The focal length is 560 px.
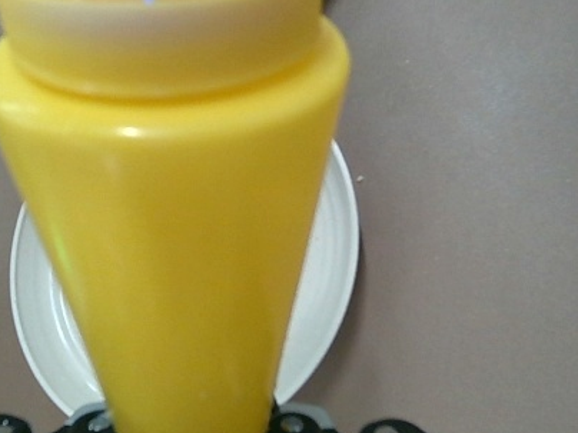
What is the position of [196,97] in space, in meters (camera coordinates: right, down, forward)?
(-0.011, -0.014, 0.066)

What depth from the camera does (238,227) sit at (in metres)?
0.075

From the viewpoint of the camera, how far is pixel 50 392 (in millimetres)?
267

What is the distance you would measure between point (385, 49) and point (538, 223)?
0.383ft

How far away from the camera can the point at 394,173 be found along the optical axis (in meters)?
0.275

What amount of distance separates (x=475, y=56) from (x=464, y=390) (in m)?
0.158

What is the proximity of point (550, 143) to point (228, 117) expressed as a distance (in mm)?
226

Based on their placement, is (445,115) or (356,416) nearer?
(356,416)

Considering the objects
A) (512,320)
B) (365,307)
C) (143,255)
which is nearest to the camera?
(143,255)

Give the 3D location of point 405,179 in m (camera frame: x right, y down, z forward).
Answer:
(0.056, -0.018, 0.273)

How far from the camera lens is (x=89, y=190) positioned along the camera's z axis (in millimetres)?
66

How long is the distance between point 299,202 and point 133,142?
0.041 m

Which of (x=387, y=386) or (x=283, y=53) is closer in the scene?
(x=283, y=53)

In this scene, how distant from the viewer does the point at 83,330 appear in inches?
3.18

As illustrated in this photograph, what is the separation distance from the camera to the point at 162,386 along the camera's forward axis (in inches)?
3.39

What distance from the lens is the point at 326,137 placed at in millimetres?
121

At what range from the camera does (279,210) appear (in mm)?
84

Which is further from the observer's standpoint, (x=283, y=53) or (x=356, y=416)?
(x=356, y=416)

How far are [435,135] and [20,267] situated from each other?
238mm

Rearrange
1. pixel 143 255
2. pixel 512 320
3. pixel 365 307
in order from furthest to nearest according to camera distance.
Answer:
pixel 365 307 > pixel 512 320 > pixel 143 255

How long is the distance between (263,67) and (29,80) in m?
0.030

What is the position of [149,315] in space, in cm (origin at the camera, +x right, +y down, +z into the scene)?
(-1.9, 1.4, 7.6)

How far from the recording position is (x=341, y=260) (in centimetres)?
25.5
